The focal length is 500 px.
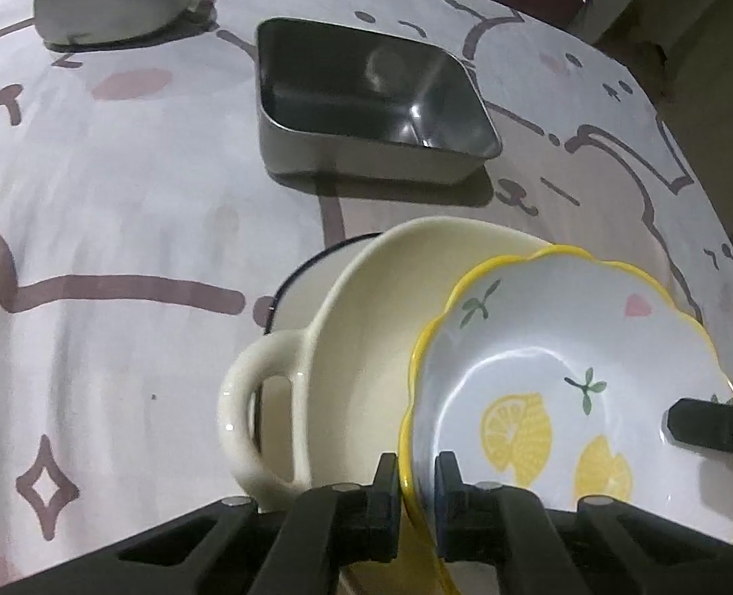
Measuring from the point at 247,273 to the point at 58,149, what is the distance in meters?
0.130

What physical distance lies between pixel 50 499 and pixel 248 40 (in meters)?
0.302

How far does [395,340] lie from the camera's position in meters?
0.176

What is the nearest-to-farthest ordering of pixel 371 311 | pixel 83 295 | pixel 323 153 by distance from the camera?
pixel 371 311
pixel 83 295
pixel 323 153

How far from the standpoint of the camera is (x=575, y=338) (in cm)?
18.7

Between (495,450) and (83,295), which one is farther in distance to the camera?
(83,295)

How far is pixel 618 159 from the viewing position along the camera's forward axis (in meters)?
0.419

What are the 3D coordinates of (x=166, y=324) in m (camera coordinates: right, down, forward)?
(-0.085, 0.010, 0.202)

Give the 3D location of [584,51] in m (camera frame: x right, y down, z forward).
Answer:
(0.263, -0.319, 0.539)

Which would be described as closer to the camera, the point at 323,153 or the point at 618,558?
the point at 618,558

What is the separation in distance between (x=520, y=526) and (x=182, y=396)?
5.84 inches

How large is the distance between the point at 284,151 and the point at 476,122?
4.65 inches

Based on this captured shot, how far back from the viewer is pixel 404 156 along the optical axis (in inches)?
9.98

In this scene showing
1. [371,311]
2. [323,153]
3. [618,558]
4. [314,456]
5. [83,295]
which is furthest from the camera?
[323,153]

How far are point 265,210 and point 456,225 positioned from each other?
10.6 cm

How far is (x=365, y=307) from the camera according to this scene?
0.167 metres

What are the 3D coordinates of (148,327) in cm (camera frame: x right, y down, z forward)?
(-9.2, 1.1, 19.8)

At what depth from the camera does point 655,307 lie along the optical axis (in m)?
0.176

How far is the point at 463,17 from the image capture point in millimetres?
450

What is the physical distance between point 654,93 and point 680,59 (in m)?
0.317

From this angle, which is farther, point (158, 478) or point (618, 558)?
point (158, 478)

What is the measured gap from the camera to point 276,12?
345 millimetres

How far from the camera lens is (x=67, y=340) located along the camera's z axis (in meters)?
0.182
